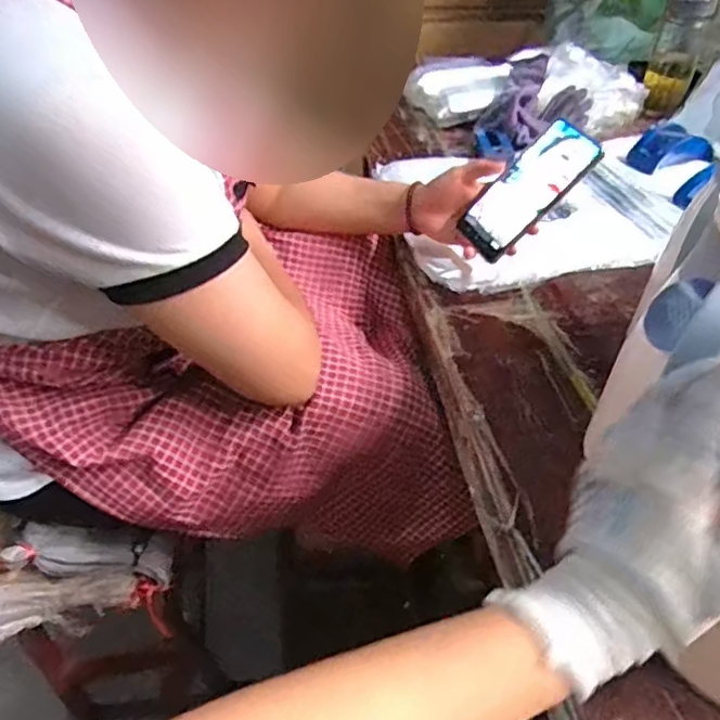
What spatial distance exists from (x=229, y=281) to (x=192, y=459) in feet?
0.711

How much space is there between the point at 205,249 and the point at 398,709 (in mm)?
348

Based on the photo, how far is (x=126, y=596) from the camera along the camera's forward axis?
747 millimetres

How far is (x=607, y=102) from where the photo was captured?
1060mm

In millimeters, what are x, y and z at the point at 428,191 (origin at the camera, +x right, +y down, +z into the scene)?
(81, -198, 749)

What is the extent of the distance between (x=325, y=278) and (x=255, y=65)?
0.941 ft

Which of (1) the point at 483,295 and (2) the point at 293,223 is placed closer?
(1) the point at 483,295

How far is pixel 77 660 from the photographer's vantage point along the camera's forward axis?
941mm

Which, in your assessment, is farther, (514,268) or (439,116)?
(439,116)

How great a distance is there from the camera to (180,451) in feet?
2.069

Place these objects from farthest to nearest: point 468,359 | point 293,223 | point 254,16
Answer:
1. point 293,223
2. point 468,359
3. point 254,16

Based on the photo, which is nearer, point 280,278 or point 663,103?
point 280,278

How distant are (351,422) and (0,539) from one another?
0.439m

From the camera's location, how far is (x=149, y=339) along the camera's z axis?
2.045 feet

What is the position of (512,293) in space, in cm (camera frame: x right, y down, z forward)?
(17.8, -7.8, 74.5)

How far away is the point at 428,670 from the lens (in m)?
0.270

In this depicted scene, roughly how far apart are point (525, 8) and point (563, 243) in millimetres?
1782

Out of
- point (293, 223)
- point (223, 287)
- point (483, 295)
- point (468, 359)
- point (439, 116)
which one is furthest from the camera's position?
point (439, 116)

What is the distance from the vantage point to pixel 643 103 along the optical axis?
1080 mm

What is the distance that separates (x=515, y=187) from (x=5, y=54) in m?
0.496

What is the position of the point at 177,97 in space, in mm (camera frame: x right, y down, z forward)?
(-167, -240, 582)

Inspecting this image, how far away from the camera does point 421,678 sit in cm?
26.8

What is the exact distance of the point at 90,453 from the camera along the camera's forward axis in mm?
606
